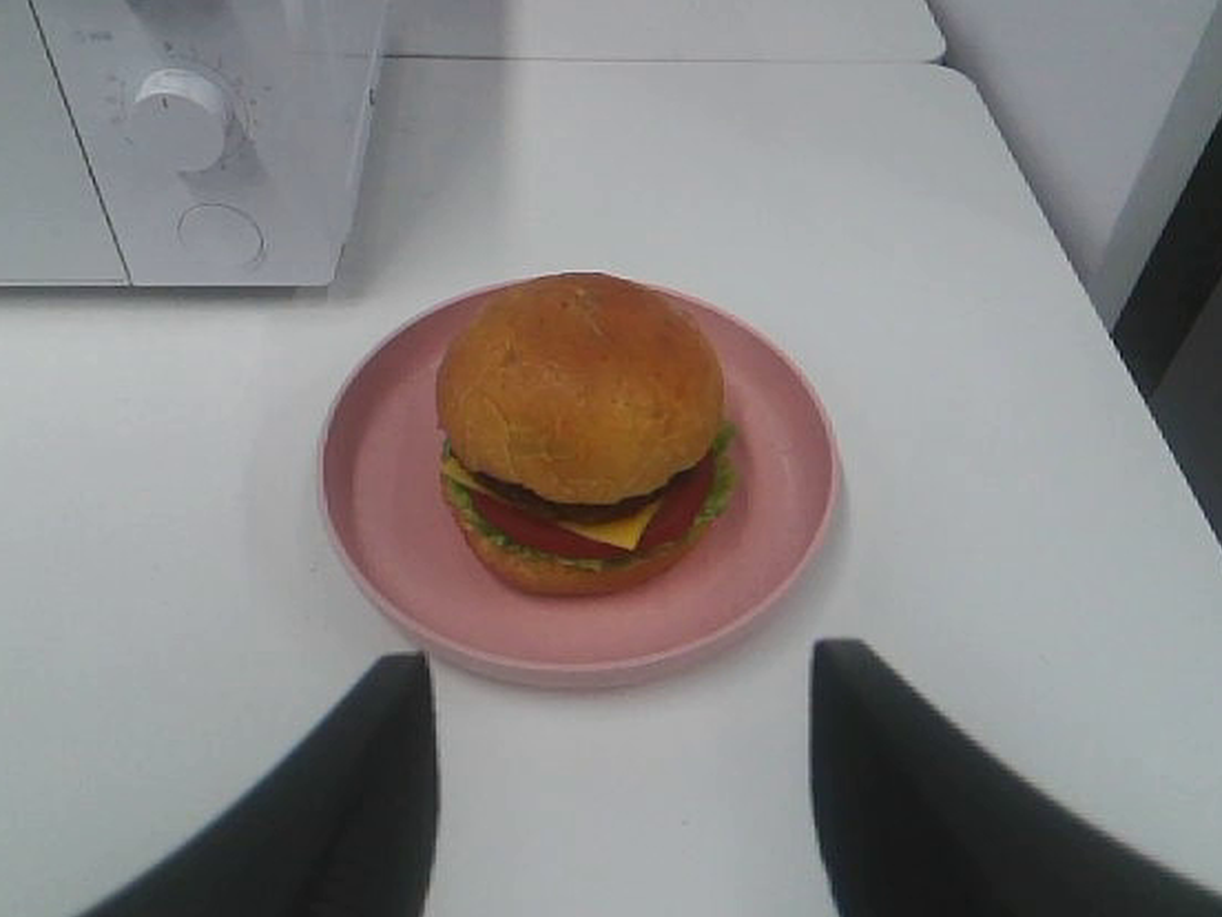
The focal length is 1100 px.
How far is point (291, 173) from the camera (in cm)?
47.3
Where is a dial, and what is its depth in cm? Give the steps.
Pixel: (180, 118)
Opposite edges: (164, 163), (200, 73)
Span in pixels = √((200 − 164)² + (163 − 73)²) = 97 px
Real span ≈ 3.9 cm
Distance from the camera = focal length × real span ÷ span in pixels = 1100 × 3.9 ÷ 97 = 44.2 cm
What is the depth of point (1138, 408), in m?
0.507
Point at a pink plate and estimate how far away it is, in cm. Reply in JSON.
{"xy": [406, 552], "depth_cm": 42.4}
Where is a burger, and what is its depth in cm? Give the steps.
Pixel: (578, 395)
Opposite edges: (576, 273), (594, 592)
Span in pixels = √((594 − 576)² + (592 − 273)²) = 320 px
Real span ≈ 11.5 cm
Distance from the camera = focal length × real span ÷ span in pixels = 1100 × 11.5 ÷ 320 = 39.5 cm
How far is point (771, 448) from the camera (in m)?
0.461
